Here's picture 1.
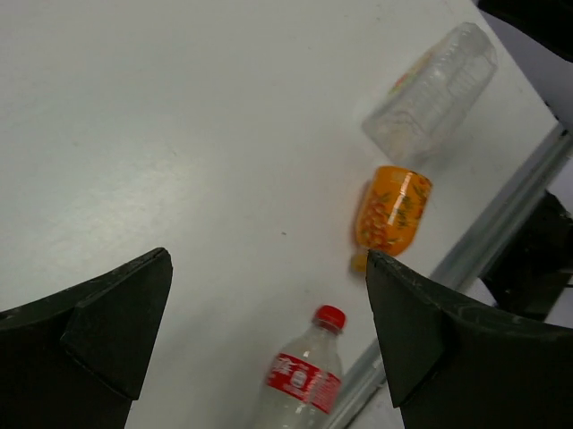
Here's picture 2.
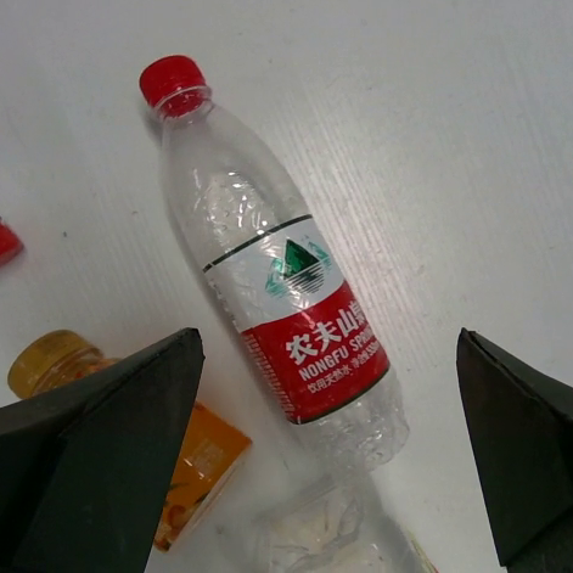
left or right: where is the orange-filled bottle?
Left
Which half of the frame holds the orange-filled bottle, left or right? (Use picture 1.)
Right
